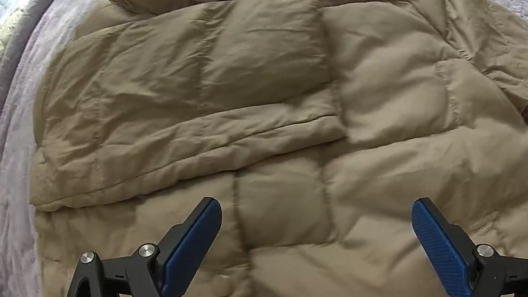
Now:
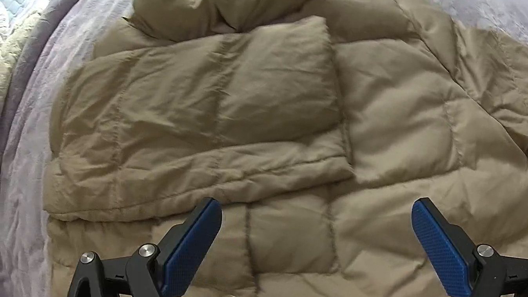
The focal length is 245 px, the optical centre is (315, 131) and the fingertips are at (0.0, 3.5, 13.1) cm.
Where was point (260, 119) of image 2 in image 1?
[246, 81]
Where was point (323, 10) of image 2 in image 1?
out of view
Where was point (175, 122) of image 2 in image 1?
[158, 91]
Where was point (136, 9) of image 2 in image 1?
out of view
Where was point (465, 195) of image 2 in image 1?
[465, 153]
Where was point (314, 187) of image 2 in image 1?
[306, 149]
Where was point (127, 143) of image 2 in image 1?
[109, 118]
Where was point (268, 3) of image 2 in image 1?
out of view
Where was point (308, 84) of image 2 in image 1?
[295, 42]
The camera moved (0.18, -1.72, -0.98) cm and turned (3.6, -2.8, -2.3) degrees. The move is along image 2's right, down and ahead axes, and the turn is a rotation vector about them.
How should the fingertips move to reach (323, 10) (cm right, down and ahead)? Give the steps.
Same point in image 1: out of view, so can't triangulate
Estimated depth ≈ 21.2 cm
Right of the camera ≈ 0.8 cm
Down from the camera ≈ -11.5 cm
Offset = (right, down, depth) − fingertips = (0.8, -11.5, 21.2) − (0.0, 3.5, 13.1) = (0.8, -15.0, 8.1) cm
If I closed now, would that point be between the fingertips? no
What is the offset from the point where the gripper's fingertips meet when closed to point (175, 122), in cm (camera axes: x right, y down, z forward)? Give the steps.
Same point in image 1: (158, 91)
Lens distortion: too large to triangulate
Estimated depth ≈ 16.8 cm
Right of the camera ≈ -10.9 cm
Down from the camera ≈ -0.7 cm
Offset = (right, down, depth) − fingertips = (-10.9, -0.7, 16.8) − (0.0, 3.5, 13.1) = (-10.9, -4.2, 3.7) cm
If I closed now, would that point be between the fingertips? no
